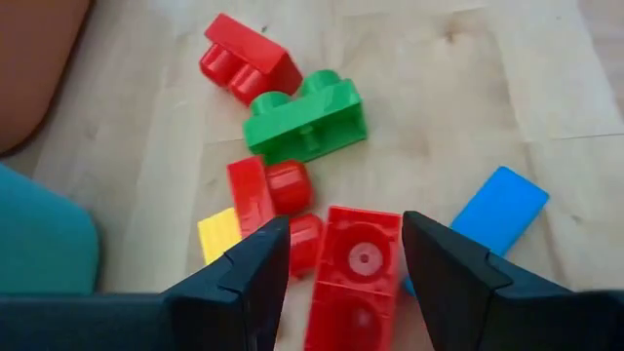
Measured from the camera, the farther of the red block at 356,268 and pixel 121,270 is pixel 121,270.
The depth at the green block at 304,119 is 0.162 m.
As the crow flies, the green block at 304,119 to the red block at 356,268 is 0.078 m.
Of pixel 523,103 and pixel 103,220, the one with the larger depth is pixel 103,220.
Along the camera's viewing axis, pixel 532,98 is 0.171 m out.
From where the picture was taken, pixel 139,136 is about 0.224 m away.
